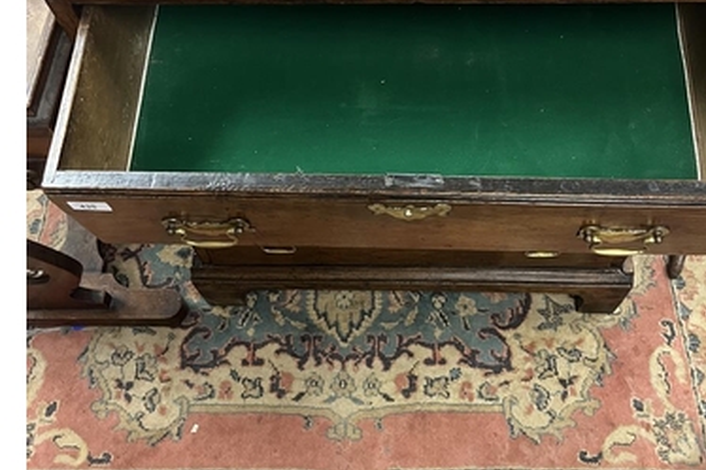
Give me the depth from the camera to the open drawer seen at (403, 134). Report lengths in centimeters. 113.4 centimeters
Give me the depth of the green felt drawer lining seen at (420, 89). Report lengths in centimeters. 116.6 centimeters
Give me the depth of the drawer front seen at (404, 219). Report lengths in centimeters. 98.2 centimeters
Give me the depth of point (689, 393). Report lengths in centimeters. 130.7 centimeters
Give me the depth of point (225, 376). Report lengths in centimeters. 133.5 centimeters
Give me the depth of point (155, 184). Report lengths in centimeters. 94.5 centimeters
